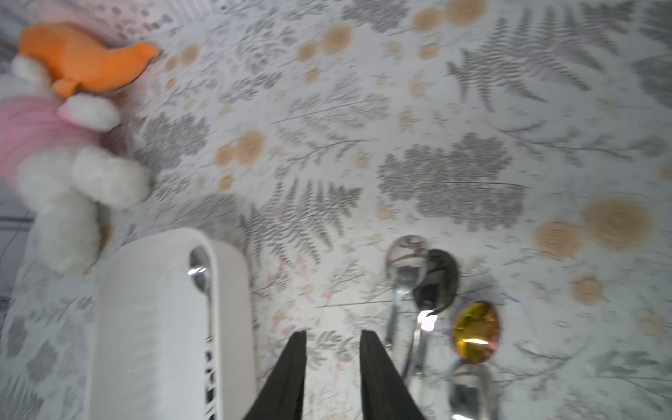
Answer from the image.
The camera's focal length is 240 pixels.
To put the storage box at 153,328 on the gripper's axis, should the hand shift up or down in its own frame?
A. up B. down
B

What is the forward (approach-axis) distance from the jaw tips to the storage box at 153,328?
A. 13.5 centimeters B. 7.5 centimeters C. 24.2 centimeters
A

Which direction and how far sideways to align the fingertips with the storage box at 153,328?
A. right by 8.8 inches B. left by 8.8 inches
B

